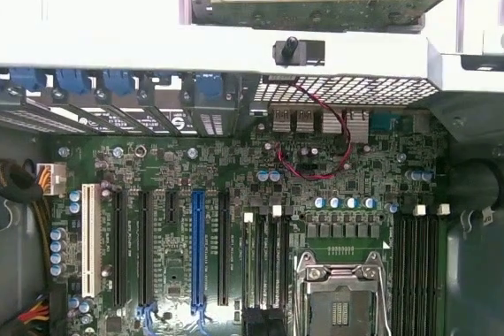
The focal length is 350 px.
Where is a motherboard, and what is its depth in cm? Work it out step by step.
Position in the image: (181, 233)
Opposite edges: (53, 263), (441, 237)
Apparent span = √((441 - 53)² + (263 - 237)²) = 389 px
Real span ≈ 31.2 cm
Depth = focal length · real span / apparent span = 350 · 31.2 / 389 = 28.1 cm
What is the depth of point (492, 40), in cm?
15.1
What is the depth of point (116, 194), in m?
0.267
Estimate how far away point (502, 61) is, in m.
0.153
